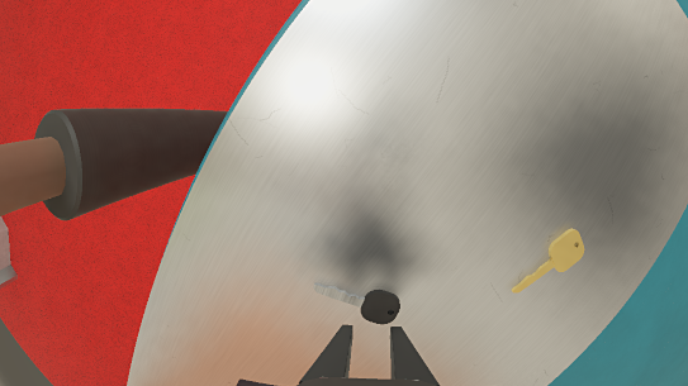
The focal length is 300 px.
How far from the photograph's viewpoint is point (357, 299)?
0.571ft

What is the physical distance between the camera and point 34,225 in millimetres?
1330

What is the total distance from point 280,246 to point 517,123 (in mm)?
153

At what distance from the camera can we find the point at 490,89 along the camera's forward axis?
0.468 ft

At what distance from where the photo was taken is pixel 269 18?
0.936 m

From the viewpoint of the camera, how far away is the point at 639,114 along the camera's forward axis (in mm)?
131

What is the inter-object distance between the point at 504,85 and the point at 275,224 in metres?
0.151

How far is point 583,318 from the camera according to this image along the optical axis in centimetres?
16.8

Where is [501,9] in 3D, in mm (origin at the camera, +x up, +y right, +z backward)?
(103, 86, -131)

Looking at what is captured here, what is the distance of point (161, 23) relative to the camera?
3.182 ft

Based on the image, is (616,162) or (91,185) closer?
(616,162)

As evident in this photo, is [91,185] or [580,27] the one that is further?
[91,185]

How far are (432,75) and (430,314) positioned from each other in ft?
0.469

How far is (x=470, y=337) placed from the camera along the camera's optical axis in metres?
0.178

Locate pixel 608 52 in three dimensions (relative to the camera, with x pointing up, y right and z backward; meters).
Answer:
(0.091, 0.168, -0.125)

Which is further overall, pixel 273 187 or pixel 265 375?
pixel 265 375

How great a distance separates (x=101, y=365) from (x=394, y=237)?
270.8 cm
